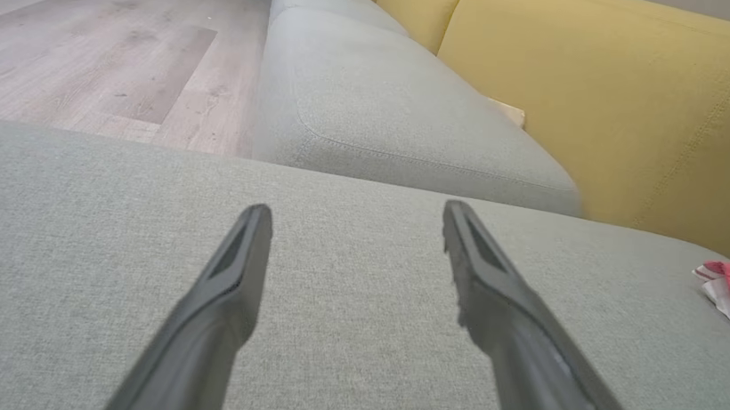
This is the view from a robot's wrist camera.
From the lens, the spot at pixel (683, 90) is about 695 mm away.
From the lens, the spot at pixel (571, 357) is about 67 mm away.
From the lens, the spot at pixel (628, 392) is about 295 mm away.
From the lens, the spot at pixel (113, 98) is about 1223 mm away.
